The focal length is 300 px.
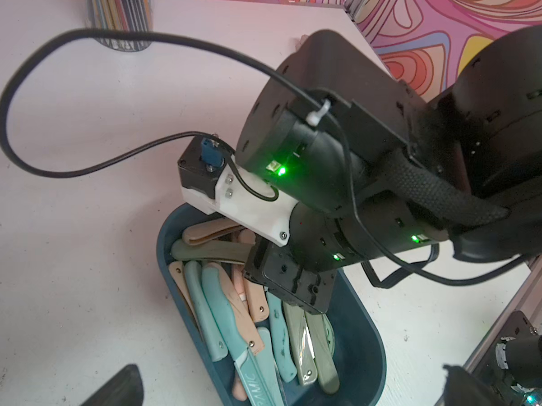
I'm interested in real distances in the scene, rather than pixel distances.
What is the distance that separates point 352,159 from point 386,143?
16 mm

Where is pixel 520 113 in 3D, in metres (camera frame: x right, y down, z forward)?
(0.101, -0.034, 0.117)

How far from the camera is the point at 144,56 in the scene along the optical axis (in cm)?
44.3

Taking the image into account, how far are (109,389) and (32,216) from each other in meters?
0.284

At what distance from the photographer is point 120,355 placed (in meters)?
0.271

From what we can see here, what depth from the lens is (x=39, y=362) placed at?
251 mm

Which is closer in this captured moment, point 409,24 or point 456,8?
point 456,8

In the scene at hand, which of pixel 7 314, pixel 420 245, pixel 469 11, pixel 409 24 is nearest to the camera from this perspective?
pixel 420 245

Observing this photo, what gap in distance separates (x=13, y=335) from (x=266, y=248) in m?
0.216

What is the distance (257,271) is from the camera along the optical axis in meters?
0.226

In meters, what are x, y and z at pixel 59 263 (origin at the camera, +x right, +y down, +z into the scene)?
(-0.193, 0.052, 0.288)

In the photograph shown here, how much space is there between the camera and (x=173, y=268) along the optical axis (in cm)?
30.9

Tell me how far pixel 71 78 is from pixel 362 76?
387 millimetres

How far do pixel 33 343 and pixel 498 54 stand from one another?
0.361 m

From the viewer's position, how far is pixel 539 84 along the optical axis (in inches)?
4.53

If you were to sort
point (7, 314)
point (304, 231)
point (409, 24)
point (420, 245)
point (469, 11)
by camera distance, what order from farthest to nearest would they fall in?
point (409, 24), point (469, 11), point (7, 314), point (304, 231), point (420, 245)

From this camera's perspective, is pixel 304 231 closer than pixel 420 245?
No

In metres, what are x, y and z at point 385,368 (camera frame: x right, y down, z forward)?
(0.113, 0.153, 0.288)

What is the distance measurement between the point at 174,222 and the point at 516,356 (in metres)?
0.472

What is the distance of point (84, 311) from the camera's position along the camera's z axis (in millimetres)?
277

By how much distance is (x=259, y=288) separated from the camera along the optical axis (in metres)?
0.332

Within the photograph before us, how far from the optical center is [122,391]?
3.37 inches

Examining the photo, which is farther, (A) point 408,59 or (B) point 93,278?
(A) point 408,59
